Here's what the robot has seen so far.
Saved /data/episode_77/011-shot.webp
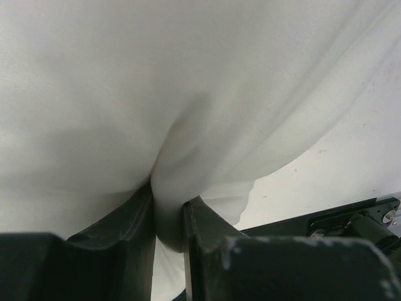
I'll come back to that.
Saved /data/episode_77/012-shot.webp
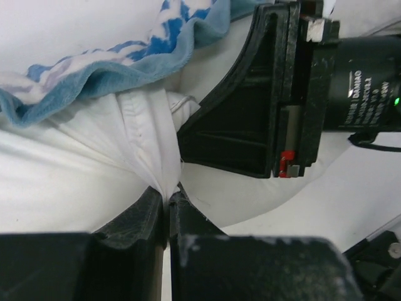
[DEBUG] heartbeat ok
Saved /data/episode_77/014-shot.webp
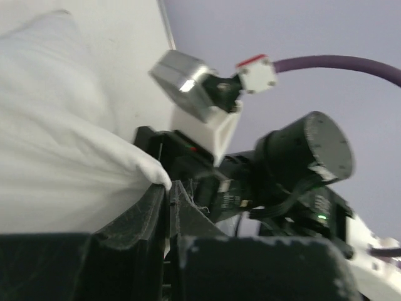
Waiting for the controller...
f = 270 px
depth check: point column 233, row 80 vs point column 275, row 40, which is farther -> Point column 275, row 40
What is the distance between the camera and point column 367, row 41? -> About 54.0 cm
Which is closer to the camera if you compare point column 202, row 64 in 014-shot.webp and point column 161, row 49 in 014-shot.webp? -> Point column 202, row 64 in 014-shot.webp
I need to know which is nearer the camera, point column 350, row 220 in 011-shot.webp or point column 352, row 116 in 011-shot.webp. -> Point column 352, row 116 in 011-shot.webp
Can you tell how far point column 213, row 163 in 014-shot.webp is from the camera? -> About 19.0 cm
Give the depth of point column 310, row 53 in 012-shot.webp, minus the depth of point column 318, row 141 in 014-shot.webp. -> -6.5 cm
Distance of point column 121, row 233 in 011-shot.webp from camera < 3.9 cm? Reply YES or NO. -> NO
